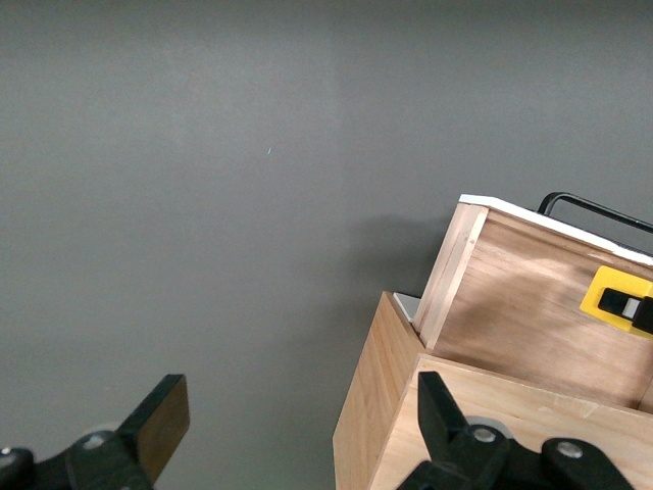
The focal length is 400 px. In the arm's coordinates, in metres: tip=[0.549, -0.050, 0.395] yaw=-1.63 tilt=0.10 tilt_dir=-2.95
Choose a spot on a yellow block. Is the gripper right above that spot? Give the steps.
Yellow block: at (631, 285)
Spot straight below the gripper: (315, 242)
Offset right in the image ~ 0.291 m
Offset up in the image ~ -0.013 m
Image right, in the arm's axes = (cos(yaw), sin(yaw)) = (cos(-1.63), sin(-1.63)) = (-0.059, -0.998)
Image up, in the arm's axes = (-sin(yaw), cos(yaw)) = (0.998, -0.059)
Move = offset right * image right + offset up * image up = 0.291 * (-0.059, -0.998) + (-0.013) * (0.998, -0.059) = (-0.030, -0.290) m
Goal = tip + move = (0.549, -0.050) + (-0.030, -0.290) = (0.519, -0.340) m
Length of the move = sqrt((-0.030)**2 + (-0.290)**2) = 0.292 m
Lined up (within 0.02 m)? 0.292 >= 0.02, so no
